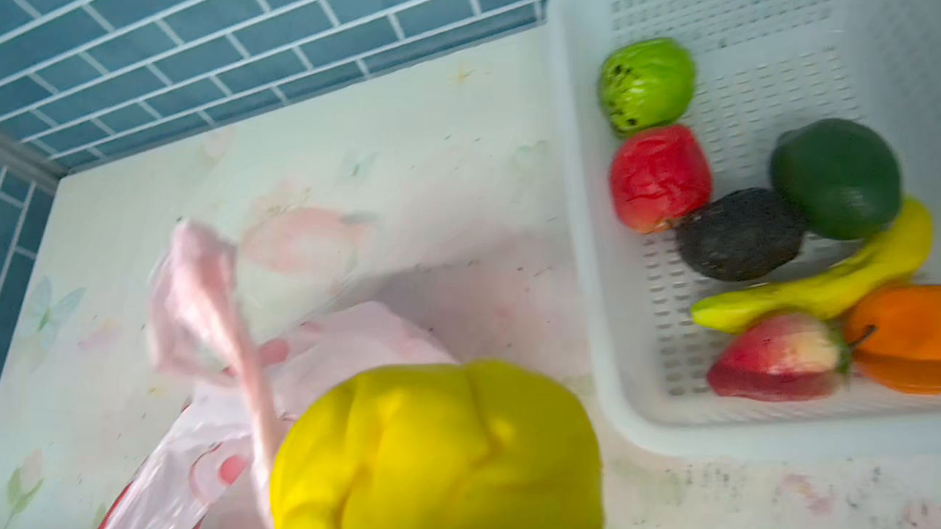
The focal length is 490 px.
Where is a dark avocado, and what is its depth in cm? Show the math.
Pixel: (738, 234)
Endpoints: (723, 197), (761, 277)
Size in the image = √((761 - 723)² + (277 - 197)²) = 89 px
Physical size ≈ 5.7 cm
Distance from the camera = focal length × physical size / size in the image = 490 × 5.7 / 89 = 31.4 cm
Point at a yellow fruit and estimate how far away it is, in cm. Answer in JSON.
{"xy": [434, 515], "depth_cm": 7.3}
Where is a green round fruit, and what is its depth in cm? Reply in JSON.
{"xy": [648, 84], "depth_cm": 37.5}
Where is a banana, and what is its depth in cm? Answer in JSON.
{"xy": [841, 282], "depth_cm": 31.6}
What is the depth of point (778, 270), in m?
0.36
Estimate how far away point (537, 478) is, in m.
0.07
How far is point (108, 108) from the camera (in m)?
0.69
